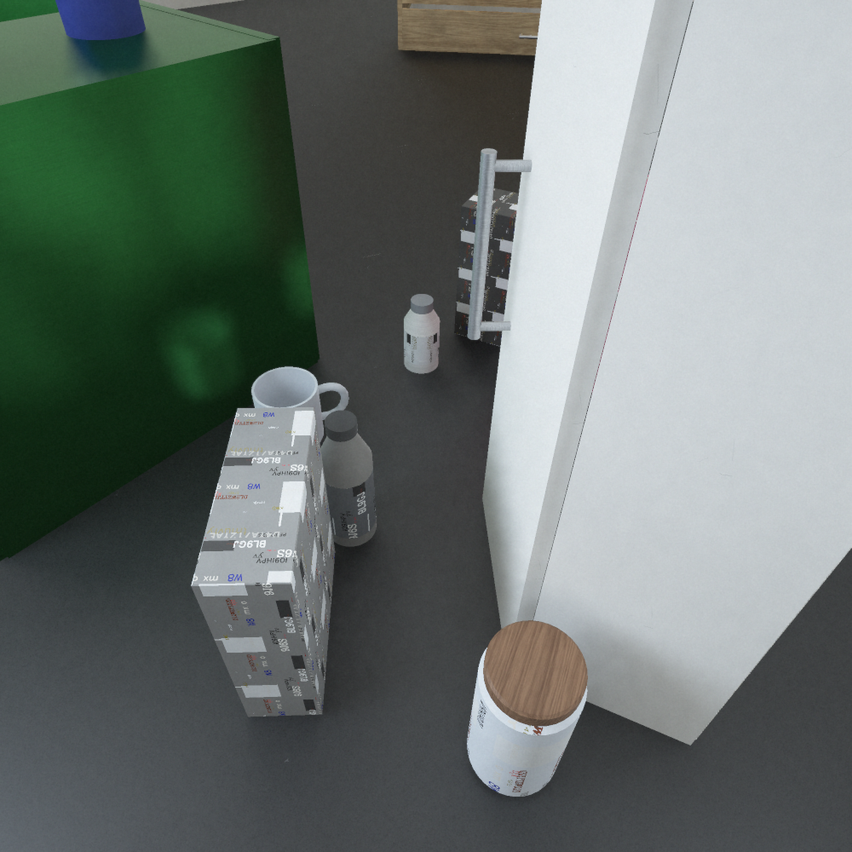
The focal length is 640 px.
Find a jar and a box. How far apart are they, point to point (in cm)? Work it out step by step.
Jar: pixel (525, 706), depth ≈ 41.6 cm
Box: pixel (270, 562), depth ≈ 42.6 cm
Difference across the image ≈ 19.2 cm
Depth difference = 42.6 - 41.6 = 1.0 cm
Distance = √(difference across the image² + depth difference²) = √(19.2² + 1.0²) = 19.2 cm
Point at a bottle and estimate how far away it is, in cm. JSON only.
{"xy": [348, 480], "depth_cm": 61.6}
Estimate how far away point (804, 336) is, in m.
0.285
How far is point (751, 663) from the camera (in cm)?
44.4
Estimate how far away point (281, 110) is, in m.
0.679
